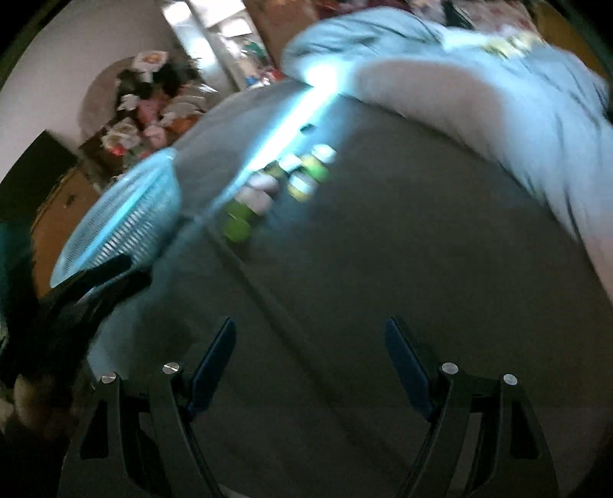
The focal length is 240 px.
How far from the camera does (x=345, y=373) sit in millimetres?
164

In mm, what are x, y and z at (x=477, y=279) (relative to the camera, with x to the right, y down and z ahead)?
(153, 18, 168)

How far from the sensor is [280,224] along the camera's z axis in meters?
0.283

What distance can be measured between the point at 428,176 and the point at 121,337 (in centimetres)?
47.5

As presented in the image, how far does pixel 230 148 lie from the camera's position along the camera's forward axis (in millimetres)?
509

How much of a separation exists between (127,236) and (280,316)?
9.15 inches

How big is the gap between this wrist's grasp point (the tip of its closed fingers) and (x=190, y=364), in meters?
0.071

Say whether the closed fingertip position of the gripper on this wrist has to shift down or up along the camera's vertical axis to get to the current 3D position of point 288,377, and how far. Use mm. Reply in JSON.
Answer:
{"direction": "down", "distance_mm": 60}

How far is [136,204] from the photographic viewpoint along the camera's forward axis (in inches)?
9.61

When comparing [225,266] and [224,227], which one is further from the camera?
[224,227]

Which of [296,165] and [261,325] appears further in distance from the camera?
[296,165]

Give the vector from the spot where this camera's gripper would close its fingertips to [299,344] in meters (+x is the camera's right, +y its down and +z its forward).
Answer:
(-0.007, 0.035, 0.059)

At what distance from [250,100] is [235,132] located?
1.306 ft

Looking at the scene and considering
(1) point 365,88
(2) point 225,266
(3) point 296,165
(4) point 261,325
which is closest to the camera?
(4) point 261,325

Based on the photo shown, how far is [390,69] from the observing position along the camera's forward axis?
355 mm

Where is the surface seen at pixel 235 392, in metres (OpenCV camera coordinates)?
(-0.062, 0.117, 0.177)

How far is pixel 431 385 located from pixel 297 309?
0.155m

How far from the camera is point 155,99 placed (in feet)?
4.076

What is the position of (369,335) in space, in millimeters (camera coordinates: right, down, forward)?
(51, 61, 176)

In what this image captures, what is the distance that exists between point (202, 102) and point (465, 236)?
2099 mm

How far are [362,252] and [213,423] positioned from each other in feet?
0.711

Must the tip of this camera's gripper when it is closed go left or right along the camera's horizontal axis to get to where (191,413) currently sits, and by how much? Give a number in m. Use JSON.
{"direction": "left", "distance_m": 0.038}

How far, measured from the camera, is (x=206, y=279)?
26.4 cm

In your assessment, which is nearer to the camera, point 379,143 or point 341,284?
point 341,284

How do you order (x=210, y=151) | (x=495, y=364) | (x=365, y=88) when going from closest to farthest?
1. (x=495, y=364)
2. (x=365, y=88)
3. (x=210, y=151)

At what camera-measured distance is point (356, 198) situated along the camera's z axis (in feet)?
0.892

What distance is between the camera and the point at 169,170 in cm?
30.9
